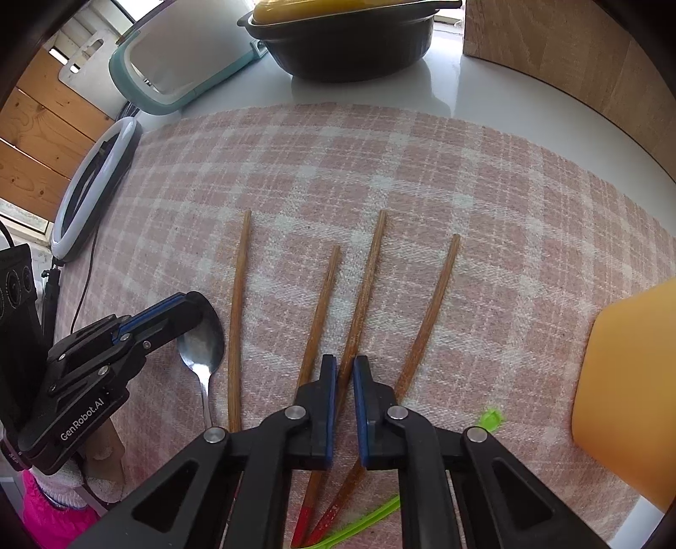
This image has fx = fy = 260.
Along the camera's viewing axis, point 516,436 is 0.101 m out.
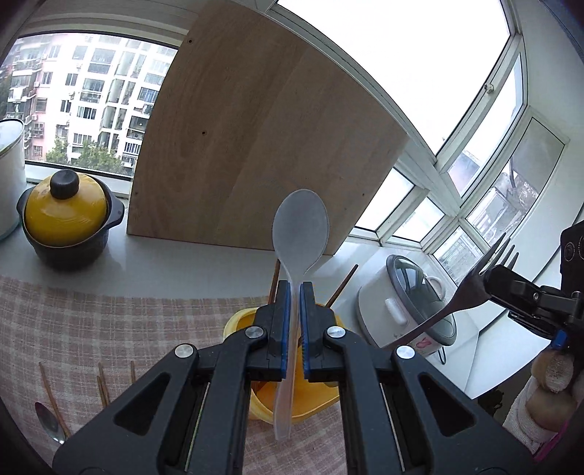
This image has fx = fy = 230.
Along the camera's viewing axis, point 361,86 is 0.356 m out.
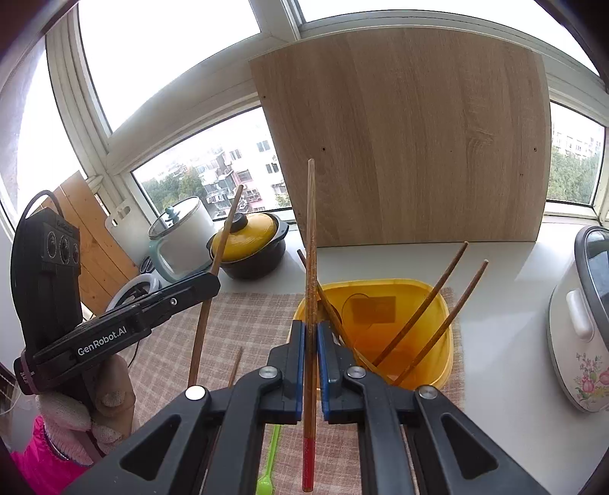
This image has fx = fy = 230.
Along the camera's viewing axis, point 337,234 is 0.478 m out.
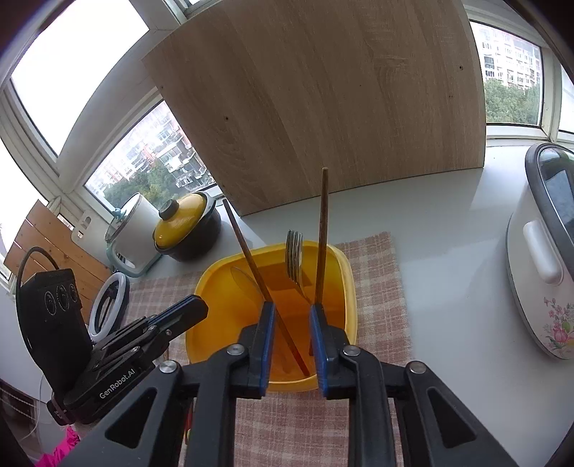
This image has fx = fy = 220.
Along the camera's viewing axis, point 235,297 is 0.233 m out.
